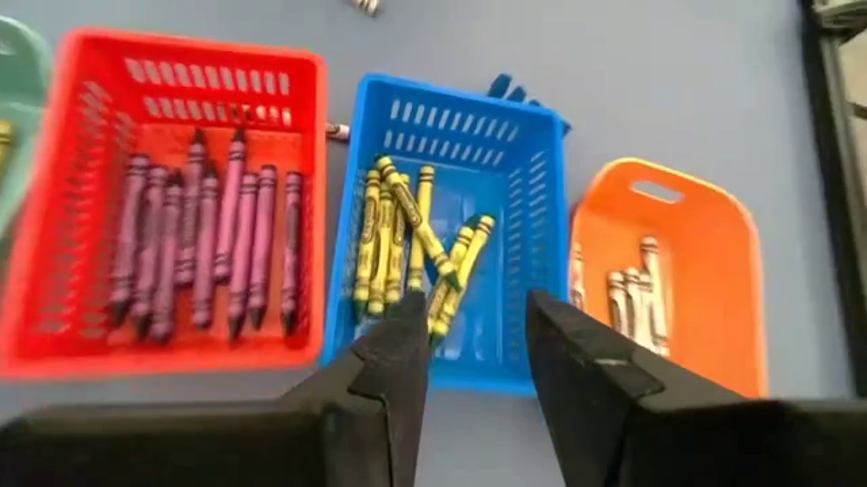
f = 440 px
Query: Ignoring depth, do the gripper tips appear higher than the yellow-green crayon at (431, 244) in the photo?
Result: no
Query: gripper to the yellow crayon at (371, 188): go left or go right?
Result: left
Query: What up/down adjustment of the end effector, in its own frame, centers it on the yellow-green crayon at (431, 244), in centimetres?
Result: 3.3 centimetres down
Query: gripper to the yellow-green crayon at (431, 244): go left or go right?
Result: left
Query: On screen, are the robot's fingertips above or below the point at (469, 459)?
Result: above
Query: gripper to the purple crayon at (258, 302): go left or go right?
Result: left
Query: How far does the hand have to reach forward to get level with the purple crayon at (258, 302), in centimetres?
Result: about 10.5 centimetres
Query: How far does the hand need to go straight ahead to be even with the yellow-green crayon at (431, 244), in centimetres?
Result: about 14.2 centimetres
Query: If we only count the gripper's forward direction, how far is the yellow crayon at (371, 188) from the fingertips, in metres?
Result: about 0.156 metres
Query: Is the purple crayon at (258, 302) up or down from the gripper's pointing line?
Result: down
